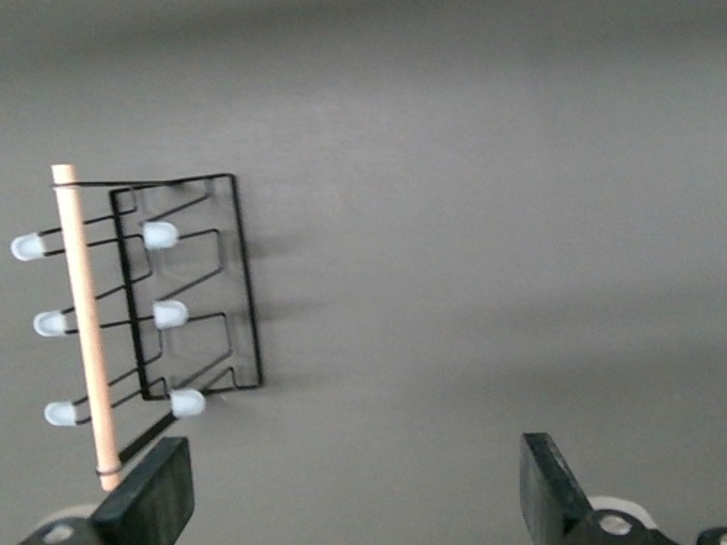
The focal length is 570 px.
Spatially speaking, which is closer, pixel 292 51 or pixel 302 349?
pixel 292 51

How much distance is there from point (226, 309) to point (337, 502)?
239 millimetres

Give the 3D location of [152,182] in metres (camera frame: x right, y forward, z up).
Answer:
(-0.219, 0.596, 0.094)

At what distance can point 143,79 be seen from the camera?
1.925 ft

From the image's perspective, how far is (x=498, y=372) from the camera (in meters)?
0.576

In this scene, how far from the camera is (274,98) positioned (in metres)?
0.571

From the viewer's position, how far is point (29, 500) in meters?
0.666

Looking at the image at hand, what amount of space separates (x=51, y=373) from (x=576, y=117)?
0.620m

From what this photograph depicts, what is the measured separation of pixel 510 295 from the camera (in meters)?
0.565

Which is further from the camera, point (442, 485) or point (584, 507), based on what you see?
point (442, 485)

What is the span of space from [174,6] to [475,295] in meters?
0.424

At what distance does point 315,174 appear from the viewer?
22.66 inches

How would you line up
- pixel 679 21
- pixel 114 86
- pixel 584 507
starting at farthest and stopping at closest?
pixel 114 86 → pixel 679 21 → pixel 584 507

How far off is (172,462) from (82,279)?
28.7 cm

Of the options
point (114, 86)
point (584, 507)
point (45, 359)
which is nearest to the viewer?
point (584, 507)

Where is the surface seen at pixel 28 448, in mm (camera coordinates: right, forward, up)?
(-377, 658, -198)

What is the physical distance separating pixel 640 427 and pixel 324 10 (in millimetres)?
528

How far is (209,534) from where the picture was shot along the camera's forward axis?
642 mm

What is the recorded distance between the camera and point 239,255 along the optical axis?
59.7cm

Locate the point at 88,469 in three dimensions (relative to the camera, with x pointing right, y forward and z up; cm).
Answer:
(-30.8, 65.1, -22.1)

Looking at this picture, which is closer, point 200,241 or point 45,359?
point 200,241

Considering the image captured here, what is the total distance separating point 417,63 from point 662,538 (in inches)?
20.04

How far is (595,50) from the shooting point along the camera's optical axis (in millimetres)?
525
